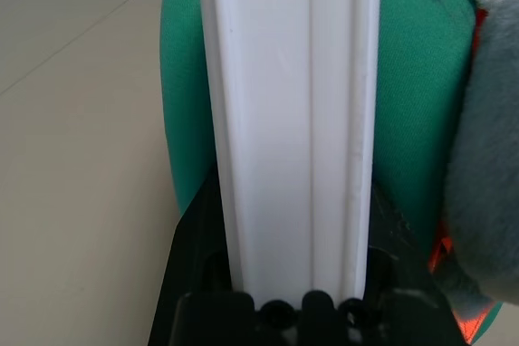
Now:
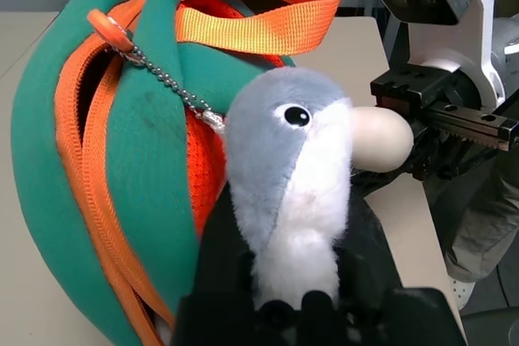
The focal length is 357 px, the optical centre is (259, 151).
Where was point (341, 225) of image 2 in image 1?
moved
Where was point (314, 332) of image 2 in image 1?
on the gripper
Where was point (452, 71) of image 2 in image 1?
out of view
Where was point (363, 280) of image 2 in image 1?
on the gripper
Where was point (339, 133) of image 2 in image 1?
out of view
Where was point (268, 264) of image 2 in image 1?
moved
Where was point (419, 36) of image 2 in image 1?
out of view
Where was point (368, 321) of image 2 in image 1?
on the gripper
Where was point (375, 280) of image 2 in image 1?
on the gripper
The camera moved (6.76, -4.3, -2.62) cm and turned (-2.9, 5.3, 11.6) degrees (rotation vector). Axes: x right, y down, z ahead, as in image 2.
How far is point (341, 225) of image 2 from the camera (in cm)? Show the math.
Same point in image 1: it moved, so can't triangulate
Estimated depth ≈ 7.9 cm
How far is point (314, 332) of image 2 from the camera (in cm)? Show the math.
Same point in image 1: it moves with the camera, so can't triangulate
Estimated depth ≈ 5.7 cm
